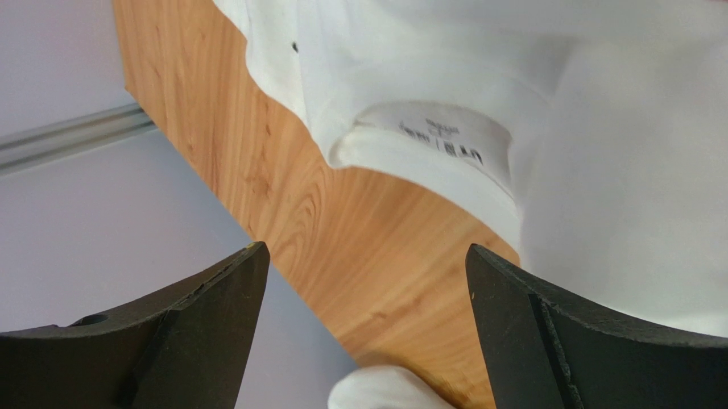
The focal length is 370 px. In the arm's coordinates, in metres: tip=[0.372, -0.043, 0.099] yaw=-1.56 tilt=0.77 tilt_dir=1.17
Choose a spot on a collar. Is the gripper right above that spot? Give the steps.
Collar: at (427, 162)
Going straight down, the gripper lands at: (472, 178)
Offset right in the image: about -0.029 m
Offset up in the image: about 0.001 m
Image right, in the arm's axes = (cos(yaw), sin(yaw)) = (cos(-1.56), sin(-1.56)) = (0.011, -1.000)
Image up, in the arm's axes = (-sin(yaw), cos(yaw)) = (1.000, 0.011)
Move = offset right * image right + offset up * image up = -0.029 * (0.011, -1.000) + 0.001 * (1.000, 0.011) = (0.001, 0.029) m
Target = tip + move = (0.372, -0.043) + (0.001, 0.029) = (0.373, -0.014) m
Distance to move = sqrt(0.001^2 + 0.029^2) = 0.029 m
Lined up (within 0.02 m)? 0.029 >= 0.02, so no
